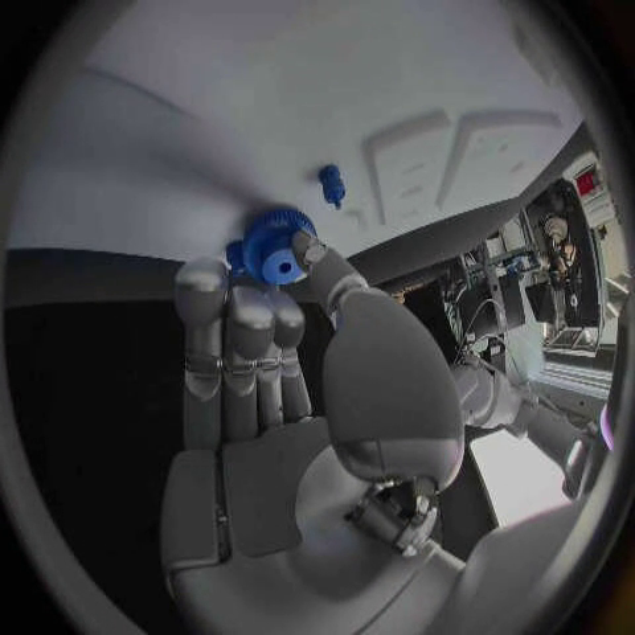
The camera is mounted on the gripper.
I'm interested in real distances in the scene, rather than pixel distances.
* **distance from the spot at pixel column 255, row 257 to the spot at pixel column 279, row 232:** 2.5 centimeters
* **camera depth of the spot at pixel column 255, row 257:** 12.8 centimeters
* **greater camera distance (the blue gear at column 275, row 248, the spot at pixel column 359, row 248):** the spot at pixel column 359, row 248
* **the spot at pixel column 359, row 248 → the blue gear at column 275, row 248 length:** 15.1 centimeters
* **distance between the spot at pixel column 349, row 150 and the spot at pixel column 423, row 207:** 11.7 centimeters
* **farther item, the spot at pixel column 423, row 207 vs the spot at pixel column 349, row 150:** the spot at pixel column 423, row 207
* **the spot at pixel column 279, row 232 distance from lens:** 11.7 centimeters
